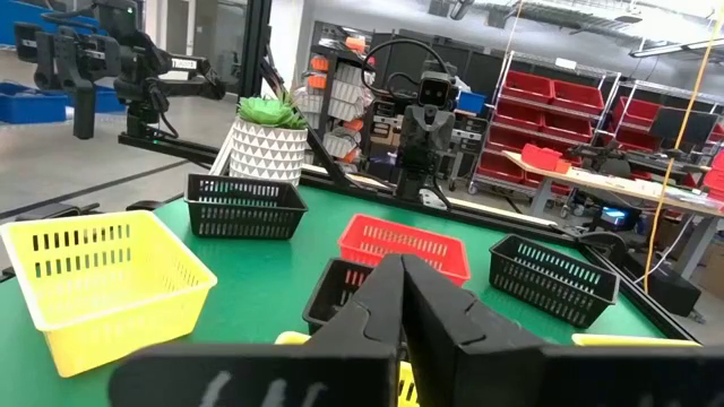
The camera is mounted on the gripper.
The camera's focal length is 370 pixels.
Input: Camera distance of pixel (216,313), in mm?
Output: 341 millimetres.
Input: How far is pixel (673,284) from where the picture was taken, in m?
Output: 2.365 metres.
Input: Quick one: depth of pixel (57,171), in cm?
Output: 247.7 centimetres.
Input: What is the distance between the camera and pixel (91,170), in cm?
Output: 261.9 centimetres.
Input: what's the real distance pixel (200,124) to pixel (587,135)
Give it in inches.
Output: 164.8 inches.
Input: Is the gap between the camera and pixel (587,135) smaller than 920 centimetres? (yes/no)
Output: Yes.
